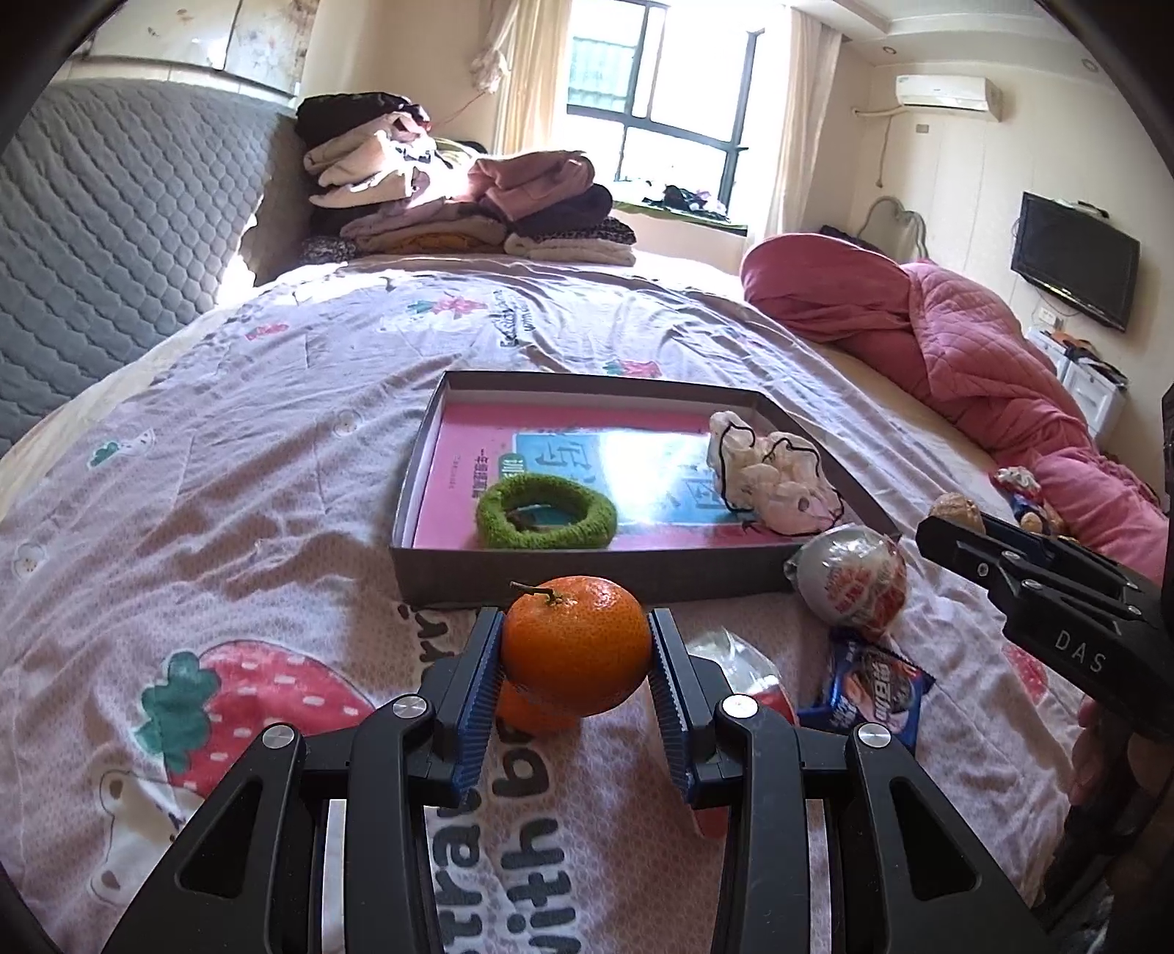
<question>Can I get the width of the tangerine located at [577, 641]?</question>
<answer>3.5cm</answer>
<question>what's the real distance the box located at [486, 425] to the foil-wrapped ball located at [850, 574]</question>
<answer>27.8cm</answer>
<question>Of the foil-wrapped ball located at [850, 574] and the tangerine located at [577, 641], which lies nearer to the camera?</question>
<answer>the tangerine</answer>
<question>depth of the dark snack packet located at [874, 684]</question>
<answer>16.4cm</answer>
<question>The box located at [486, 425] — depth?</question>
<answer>35.2cm</answer>
